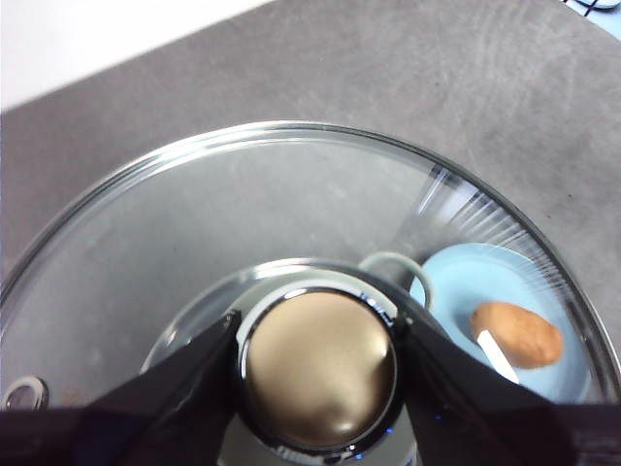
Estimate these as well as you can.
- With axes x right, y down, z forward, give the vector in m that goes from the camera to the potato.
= (0.205, 0.103, 0.429)
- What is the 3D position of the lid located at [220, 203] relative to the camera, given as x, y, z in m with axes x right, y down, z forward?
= (-0.119, -0.037, 0.539)
